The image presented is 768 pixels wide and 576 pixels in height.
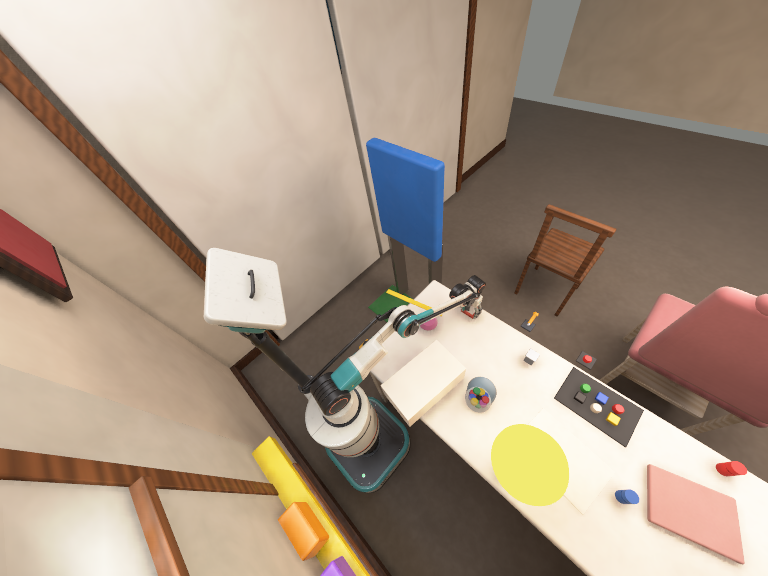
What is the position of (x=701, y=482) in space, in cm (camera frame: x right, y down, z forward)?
(121.2, 74.3, 111.4)

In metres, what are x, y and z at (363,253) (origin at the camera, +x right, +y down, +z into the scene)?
(-0.199, -0.334, 2.828)

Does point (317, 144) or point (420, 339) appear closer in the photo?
point (420, 339)

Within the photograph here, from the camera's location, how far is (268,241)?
199.1 centimetres

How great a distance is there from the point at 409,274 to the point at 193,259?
1.83 metres

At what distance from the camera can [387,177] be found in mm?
1673

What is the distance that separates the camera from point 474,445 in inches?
50.64

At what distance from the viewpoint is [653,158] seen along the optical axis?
3.46 meters

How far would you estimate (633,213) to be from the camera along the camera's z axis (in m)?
3.00

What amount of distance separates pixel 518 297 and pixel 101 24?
288.3 cm

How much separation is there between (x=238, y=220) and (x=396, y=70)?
1.50 metres

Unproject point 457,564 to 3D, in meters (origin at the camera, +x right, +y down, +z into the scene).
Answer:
(0.412, 1.550, 1.635)

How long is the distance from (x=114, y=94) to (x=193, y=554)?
156.2 cm

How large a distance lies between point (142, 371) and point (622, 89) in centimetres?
604.7

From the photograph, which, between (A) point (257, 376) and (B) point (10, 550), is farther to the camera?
(A) point (257, 376)

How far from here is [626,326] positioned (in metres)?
2.31

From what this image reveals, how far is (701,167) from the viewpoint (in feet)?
10.70

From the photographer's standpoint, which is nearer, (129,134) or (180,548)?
(180,548)

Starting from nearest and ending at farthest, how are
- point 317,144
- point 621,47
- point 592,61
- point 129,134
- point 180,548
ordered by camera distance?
point 180,548
point 129,134
point 317,144
point 621,47
point 592,61

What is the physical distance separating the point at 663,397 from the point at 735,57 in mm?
4184

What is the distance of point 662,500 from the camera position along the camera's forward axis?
3.544ft

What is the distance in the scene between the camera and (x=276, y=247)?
2.06 m

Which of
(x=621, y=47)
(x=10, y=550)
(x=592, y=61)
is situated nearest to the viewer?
(x=10, y=550)
